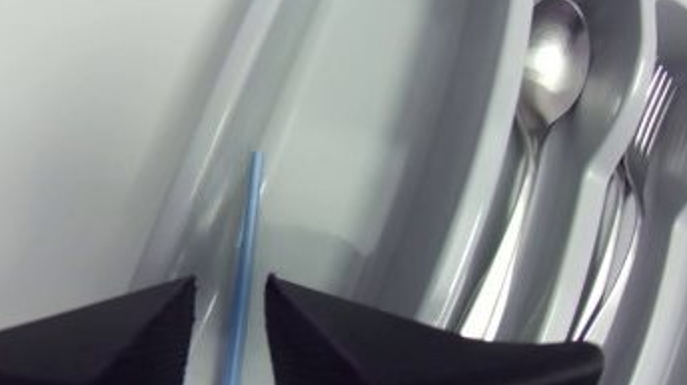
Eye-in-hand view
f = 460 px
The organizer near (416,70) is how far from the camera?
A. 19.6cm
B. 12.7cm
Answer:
A
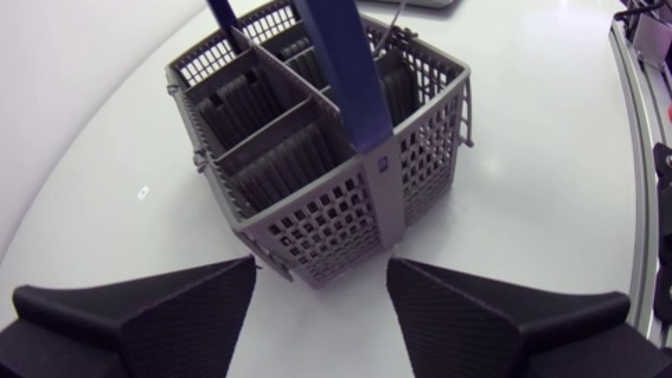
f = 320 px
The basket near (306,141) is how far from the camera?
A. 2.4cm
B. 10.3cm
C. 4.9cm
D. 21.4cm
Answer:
D
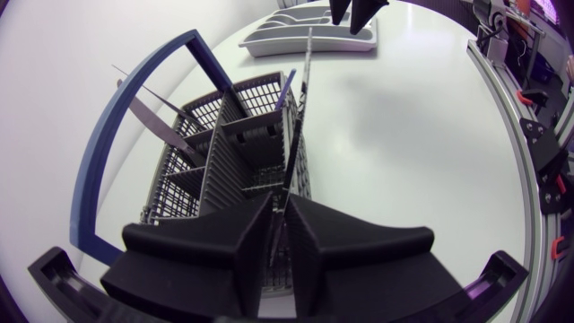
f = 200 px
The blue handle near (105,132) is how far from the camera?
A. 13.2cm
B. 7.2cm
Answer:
B
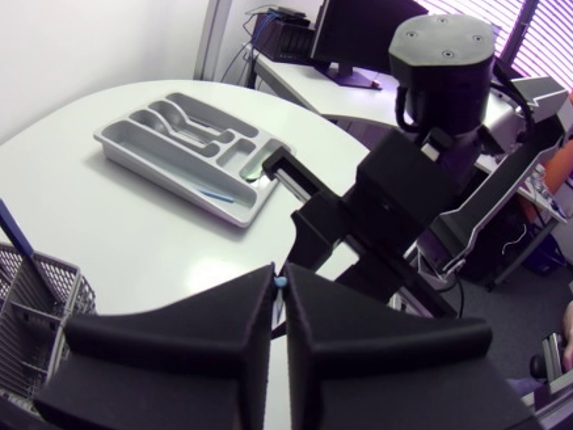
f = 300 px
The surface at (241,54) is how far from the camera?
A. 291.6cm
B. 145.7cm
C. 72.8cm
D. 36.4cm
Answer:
B
